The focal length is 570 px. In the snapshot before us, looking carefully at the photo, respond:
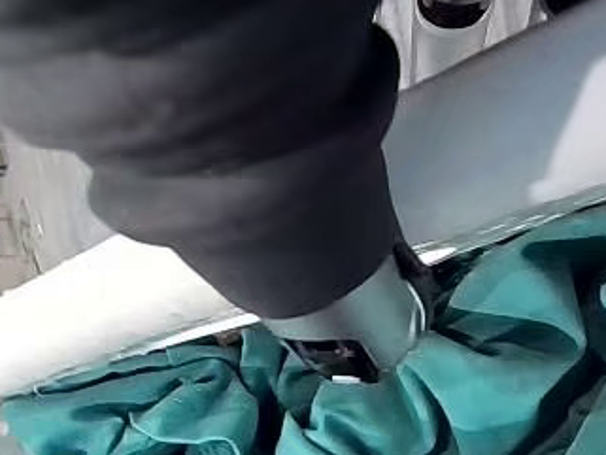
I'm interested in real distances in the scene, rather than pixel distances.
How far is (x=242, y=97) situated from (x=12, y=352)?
0.355 ft

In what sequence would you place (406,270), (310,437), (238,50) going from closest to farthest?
1. (238,50)
2. (406,270)
3. (310,437)

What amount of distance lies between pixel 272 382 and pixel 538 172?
0.343 feet

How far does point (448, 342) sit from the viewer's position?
0.421 feet

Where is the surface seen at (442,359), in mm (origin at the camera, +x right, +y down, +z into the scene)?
(32, 31, 128)

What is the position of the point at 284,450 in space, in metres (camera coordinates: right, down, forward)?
(-0.005, 0.060, 0.150)

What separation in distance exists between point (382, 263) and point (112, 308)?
0.195 ft

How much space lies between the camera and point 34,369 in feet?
0.443

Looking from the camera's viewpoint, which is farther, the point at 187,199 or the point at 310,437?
the point at 310,437

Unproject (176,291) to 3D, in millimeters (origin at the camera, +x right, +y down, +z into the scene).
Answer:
(-23, 12, 104)

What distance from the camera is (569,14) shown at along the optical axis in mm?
74

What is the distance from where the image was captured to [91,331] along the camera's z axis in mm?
117

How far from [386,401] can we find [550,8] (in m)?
0.095

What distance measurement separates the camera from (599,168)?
0.259 feet

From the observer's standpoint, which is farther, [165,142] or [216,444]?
[216,444]

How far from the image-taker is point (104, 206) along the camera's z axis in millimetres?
62

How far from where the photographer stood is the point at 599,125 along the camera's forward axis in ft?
0.248

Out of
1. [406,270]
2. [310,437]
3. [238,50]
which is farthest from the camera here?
[310,437]

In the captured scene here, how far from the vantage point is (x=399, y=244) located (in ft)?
0.255

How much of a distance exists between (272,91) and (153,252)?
0.202 feet

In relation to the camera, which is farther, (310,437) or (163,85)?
(310,437)

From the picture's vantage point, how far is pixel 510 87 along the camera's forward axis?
78 mm
